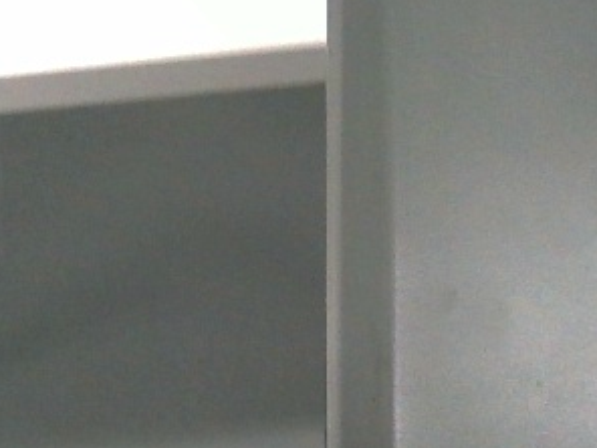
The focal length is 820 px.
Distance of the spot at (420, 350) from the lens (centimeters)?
Around 11.5 centimeters
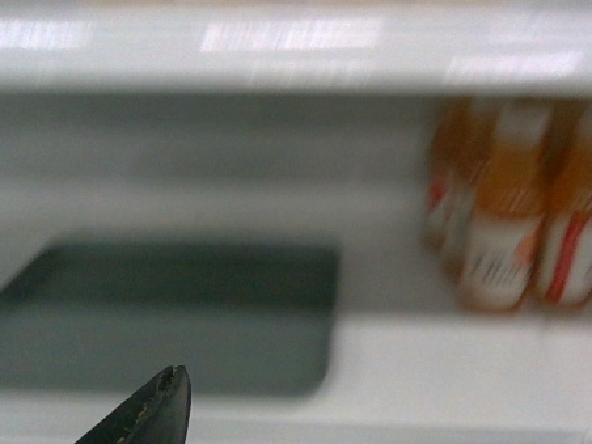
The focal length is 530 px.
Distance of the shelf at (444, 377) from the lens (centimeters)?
Around 42.1 centimeters
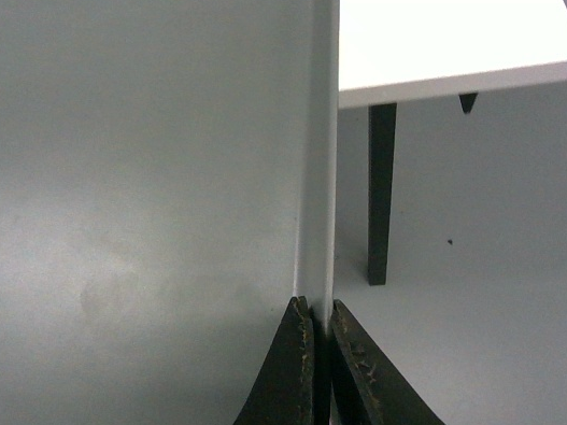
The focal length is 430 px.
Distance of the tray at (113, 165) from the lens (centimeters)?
Around 12.7 centimeters
